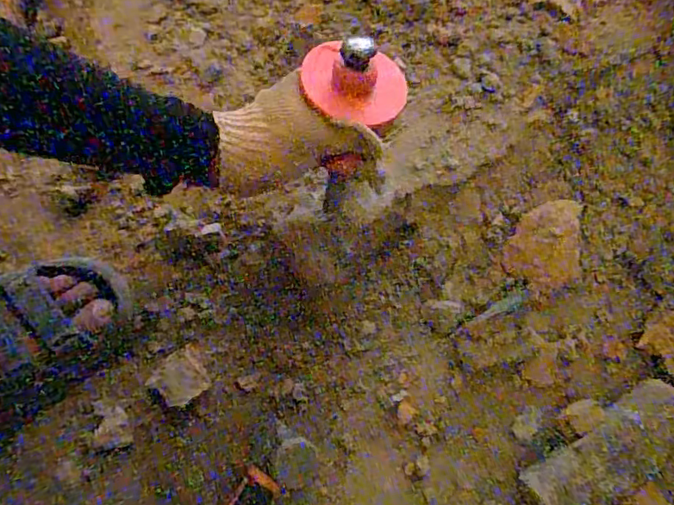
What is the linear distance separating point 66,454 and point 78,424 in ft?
0.088

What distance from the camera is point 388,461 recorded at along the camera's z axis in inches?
18.78

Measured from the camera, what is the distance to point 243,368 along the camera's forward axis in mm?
499

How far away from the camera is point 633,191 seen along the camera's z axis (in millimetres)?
532

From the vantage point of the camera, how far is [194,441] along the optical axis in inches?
19.34

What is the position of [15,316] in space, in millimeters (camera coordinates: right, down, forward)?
(-284, 57, 474)

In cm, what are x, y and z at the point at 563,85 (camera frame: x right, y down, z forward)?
(23.7, -17.5, 54.2)

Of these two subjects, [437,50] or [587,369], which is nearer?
[587,369]

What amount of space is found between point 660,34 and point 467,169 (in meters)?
0.274

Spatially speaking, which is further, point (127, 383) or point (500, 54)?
point (500, 54)

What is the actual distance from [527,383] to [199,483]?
12.64 inches

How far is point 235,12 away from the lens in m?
0.584

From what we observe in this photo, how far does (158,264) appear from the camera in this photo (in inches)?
20.92

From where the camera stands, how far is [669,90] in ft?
1.822

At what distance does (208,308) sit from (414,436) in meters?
0.233

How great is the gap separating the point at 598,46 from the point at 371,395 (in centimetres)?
43.8

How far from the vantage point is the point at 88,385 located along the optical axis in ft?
1.615

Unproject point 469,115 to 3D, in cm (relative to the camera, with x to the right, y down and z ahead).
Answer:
(13.4, -13.8, 52.8)

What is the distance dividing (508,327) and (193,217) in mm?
321

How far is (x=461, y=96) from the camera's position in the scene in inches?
20.99
